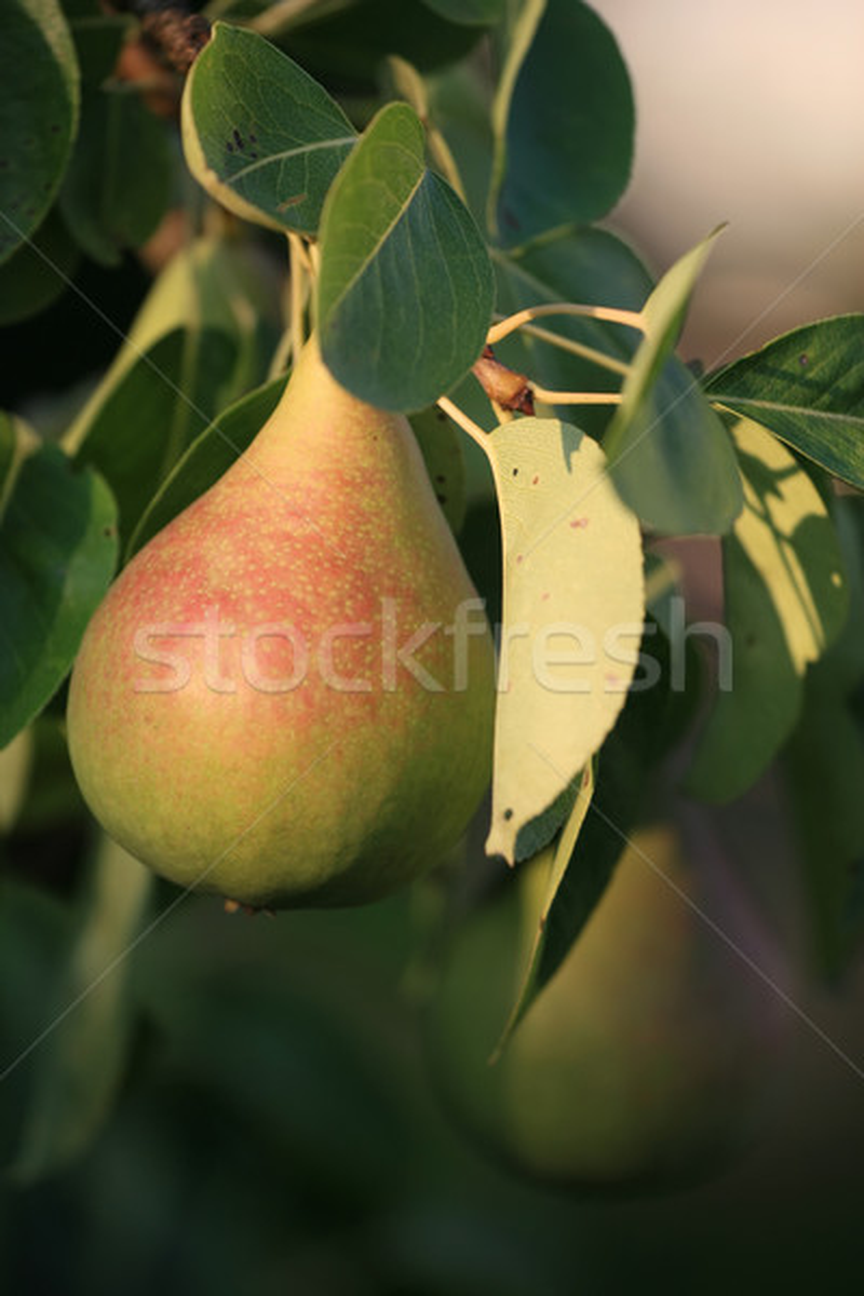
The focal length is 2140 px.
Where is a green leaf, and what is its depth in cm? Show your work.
Location: (556, 623)
Edges: (534, 852), (569, 428)
Apparent size = √((569 − 534)² + (852 − 428)²) = 425 px
True size ≈ 6.6 cm
Depth = focal length × true size / apparent size = 2140 × 6.6 / 425 = 33.2 cm
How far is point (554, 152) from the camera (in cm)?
47.0
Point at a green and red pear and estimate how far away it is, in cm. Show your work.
Location: (294, 668)
Edges: (238, 901), (359, 400)
Apparent size = √((359 − 238)² + (901 − 400)²) = 515 px
True size ≈ 8.7 cm
Depth = focal length × true size / apparent size = 2140 × 8.7 / 515 = 36.2 cm
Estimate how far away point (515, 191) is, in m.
0.460
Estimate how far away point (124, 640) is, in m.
0.364
